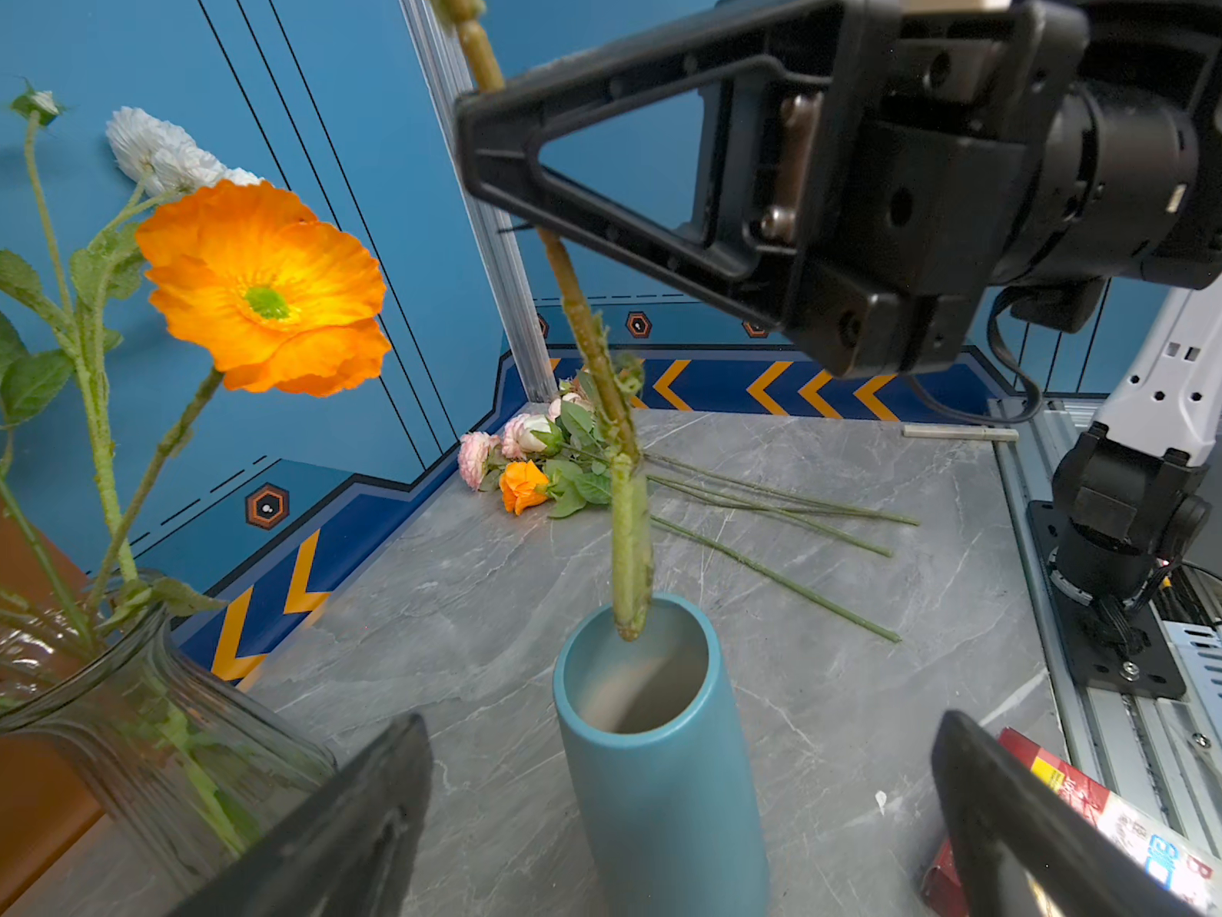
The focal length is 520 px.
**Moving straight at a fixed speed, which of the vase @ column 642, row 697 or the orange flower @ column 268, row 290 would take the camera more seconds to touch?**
the vase

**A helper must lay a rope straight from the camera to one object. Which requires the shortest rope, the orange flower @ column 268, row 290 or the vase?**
the orange flower

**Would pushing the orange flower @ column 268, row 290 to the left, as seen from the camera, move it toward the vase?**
no

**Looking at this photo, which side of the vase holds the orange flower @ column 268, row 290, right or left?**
left

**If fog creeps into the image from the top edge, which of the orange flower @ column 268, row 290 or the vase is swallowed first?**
the orange flower

